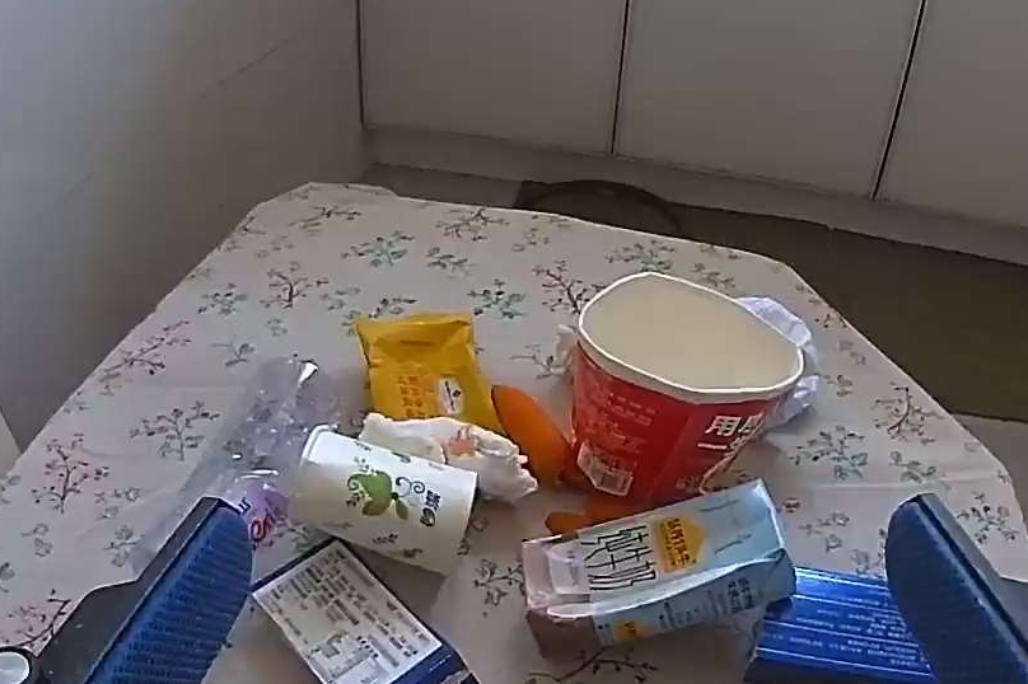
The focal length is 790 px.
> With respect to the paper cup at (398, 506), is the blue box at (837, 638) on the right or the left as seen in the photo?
Right
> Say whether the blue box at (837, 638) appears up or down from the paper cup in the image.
Down
